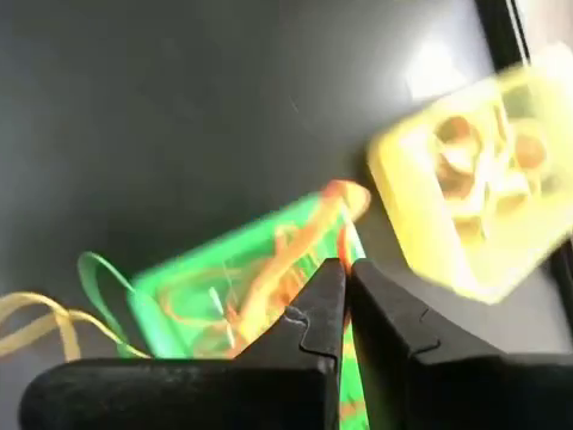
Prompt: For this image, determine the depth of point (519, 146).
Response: 0.320 m

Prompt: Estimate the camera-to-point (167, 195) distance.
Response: 0.227 m

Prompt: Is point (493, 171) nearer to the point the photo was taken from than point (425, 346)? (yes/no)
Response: no

